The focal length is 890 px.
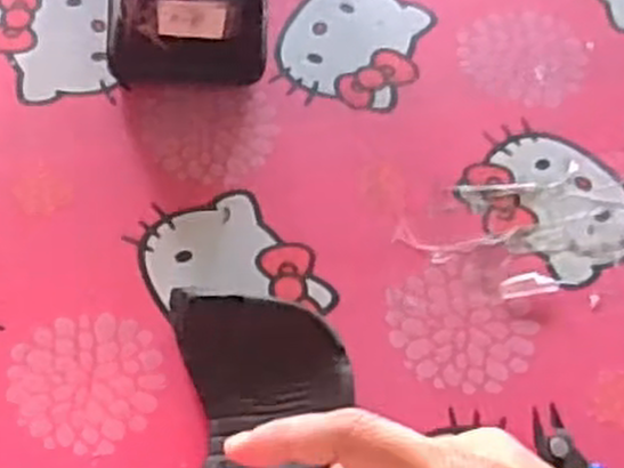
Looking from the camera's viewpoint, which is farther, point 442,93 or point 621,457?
point 442,93

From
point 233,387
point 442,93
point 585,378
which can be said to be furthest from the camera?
point 442,93

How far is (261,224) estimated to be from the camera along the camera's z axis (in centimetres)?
42.3

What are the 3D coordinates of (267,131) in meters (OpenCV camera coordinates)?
(-0.023, -0.051, 0.448)

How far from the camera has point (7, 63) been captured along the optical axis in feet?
1.439

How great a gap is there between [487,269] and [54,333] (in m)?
0.202

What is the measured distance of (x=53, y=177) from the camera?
0.412m

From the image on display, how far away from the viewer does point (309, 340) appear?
1.237 feet

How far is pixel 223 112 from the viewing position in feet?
1.471

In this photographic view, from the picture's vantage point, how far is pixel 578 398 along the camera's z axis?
40.7cm

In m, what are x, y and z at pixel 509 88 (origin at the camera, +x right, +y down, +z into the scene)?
(0.099, -0.074, 0.490)

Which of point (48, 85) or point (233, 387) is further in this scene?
point (48, 85)

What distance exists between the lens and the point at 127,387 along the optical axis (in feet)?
1.224

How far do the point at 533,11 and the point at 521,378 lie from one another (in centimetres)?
21.3

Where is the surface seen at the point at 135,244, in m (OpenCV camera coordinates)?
(-0.082, 0.005, 0.404)

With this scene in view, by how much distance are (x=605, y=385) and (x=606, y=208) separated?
9.3cm

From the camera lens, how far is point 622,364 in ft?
1.387

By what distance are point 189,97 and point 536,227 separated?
18.0 cm

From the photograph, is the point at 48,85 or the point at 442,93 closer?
the point at 48,85

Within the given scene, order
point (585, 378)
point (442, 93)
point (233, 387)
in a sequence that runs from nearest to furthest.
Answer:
point (233, 387)
point (585, 378)
point (442, 93)

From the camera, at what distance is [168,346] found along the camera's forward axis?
1.261ft

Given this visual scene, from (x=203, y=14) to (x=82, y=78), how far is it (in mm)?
77
